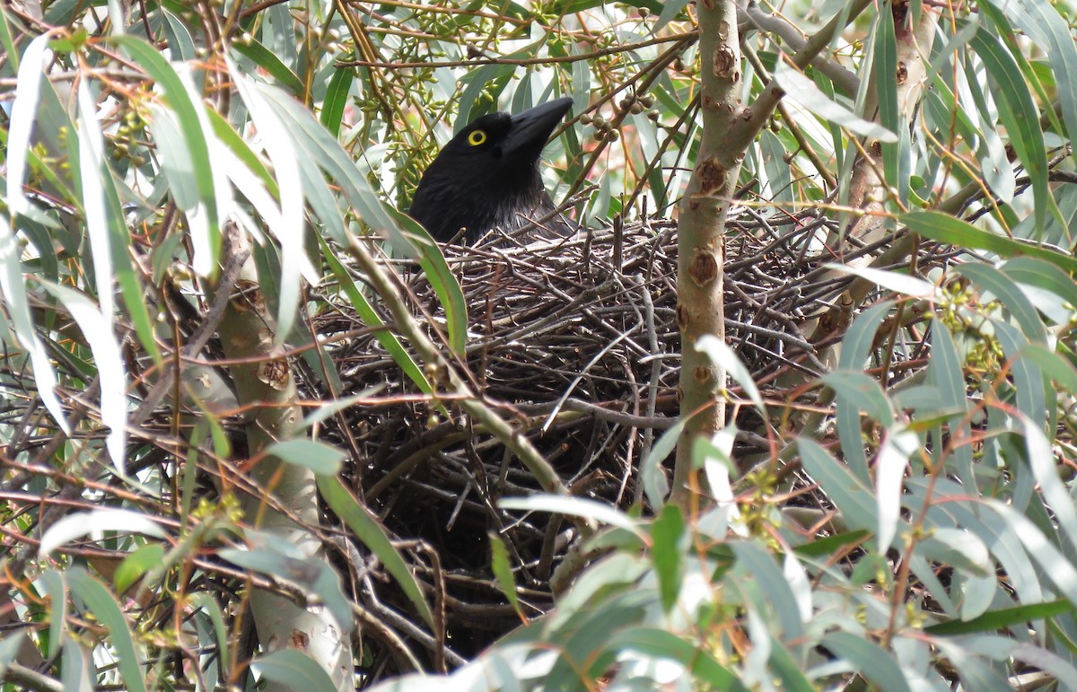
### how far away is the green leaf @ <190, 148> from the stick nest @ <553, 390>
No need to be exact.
54 cm

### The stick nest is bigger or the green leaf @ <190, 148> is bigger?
the stick nest

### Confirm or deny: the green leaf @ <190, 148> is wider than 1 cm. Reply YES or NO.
YES

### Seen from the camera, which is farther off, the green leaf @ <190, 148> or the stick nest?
the stick nest

